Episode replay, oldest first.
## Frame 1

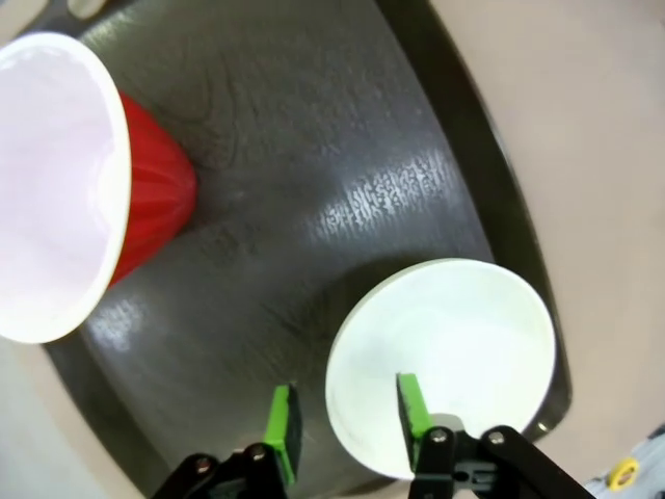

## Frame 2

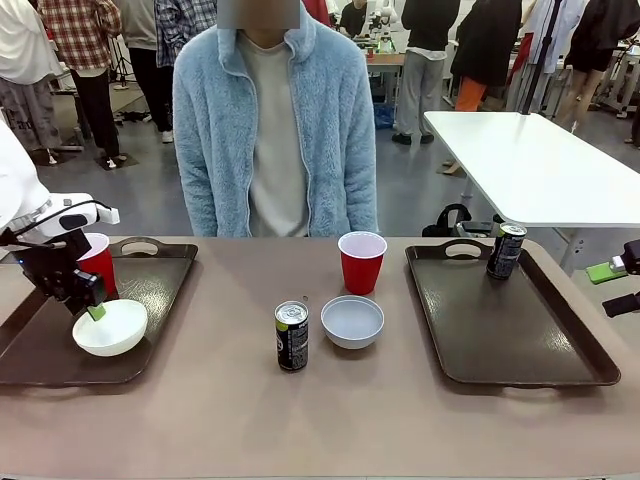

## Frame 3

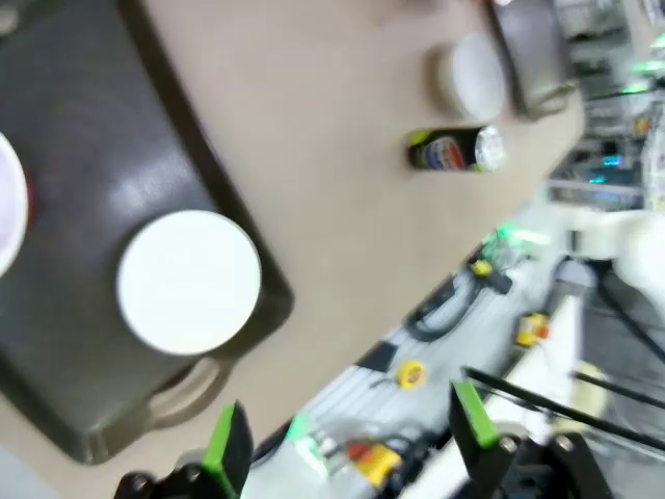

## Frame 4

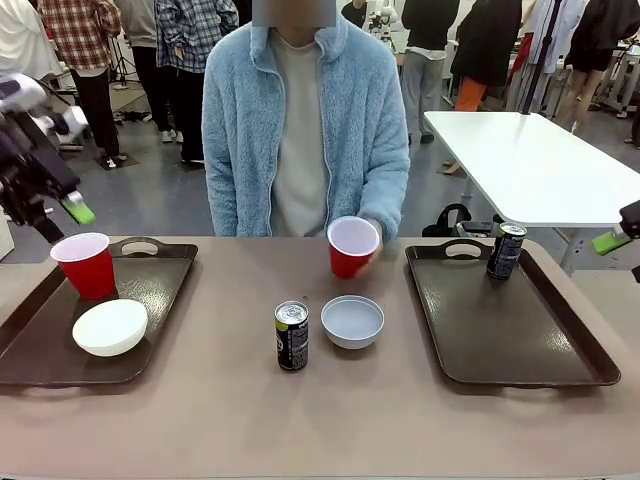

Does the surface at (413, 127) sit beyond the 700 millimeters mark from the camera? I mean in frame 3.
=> no
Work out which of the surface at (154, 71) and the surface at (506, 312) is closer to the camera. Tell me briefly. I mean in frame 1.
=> The closer one is the surface at (506, 312).
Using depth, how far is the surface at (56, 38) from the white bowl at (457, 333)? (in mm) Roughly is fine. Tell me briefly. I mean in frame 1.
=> Straight line: 191 millimeters.
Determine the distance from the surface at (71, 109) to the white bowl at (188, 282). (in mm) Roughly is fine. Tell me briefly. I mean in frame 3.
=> It's about 176 millimeters.
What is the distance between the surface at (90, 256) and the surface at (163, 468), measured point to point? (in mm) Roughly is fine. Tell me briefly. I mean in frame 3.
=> Approximately 241 millimeters.
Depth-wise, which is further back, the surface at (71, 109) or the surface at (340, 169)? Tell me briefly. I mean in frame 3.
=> It would be the surface at (340, 169).
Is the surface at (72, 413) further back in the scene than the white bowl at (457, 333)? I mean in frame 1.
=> yes
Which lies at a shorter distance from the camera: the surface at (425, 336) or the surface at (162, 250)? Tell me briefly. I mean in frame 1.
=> Closer: the surface at (425, 336)
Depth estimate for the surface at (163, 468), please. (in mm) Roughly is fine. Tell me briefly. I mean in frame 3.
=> About 336 millimeters from the camera.
